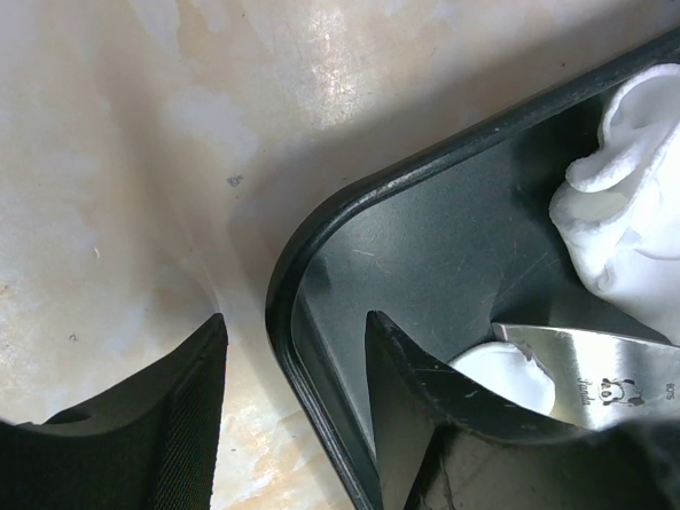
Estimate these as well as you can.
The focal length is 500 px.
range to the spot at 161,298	5.5 inches
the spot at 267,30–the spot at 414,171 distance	2.0 inches
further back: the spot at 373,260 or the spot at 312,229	the spot at 373,260
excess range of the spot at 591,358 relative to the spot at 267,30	3.3 inches
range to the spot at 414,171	5.0 inches
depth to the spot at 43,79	4.2 inches
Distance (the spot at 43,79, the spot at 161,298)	2.5 inches
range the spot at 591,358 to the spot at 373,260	4.2 inches
